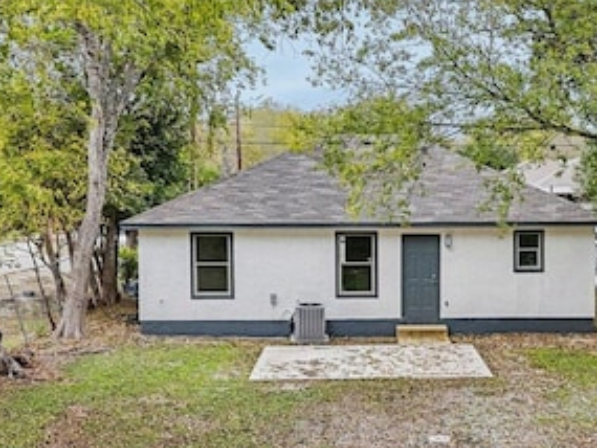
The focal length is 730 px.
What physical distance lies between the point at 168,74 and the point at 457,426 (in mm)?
8680

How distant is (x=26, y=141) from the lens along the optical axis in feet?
49.8

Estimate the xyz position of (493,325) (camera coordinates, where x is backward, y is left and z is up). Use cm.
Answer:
(-1359, -372, -193)

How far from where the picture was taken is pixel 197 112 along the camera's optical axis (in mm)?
17303

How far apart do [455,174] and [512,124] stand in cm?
467

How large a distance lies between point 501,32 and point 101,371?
300 inches

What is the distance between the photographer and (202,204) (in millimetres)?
14221

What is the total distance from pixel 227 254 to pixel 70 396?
4.77 meters

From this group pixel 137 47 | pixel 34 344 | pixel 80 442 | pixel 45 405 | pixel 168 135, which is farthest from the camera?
pixel 168 135

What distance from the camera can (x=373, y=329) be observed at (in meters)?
13.7

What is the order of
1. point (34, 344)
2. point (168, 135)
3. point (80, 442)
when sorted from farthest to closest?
point (168, 135) > point (34, 344) > point (80, 442)

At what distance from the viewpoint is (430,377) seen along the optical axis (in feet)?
33.2

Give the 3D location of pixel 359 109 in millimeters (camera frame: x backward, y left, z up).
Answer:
(-11227, -955, 1735)

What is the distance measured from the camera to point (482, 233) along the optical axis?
1348 cm

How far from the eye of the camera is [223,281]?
13940 millimetres

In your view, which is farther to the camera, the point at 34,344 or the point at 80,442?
the point at 34,344

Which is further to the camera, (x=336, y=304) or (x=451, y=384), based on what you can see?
(x=336, y=304)

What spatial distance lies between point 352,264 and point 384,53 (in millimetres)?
4506

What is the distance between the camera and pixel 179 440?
765cm

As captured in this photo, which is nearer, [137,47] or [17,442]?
[17,442]

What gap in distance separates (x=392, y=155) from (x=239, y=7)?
6.06 metres

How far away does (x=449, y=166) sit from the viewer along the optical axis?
51.0 feet

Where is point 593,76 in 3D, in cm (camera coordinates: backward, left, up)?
(-965, -401, 200)
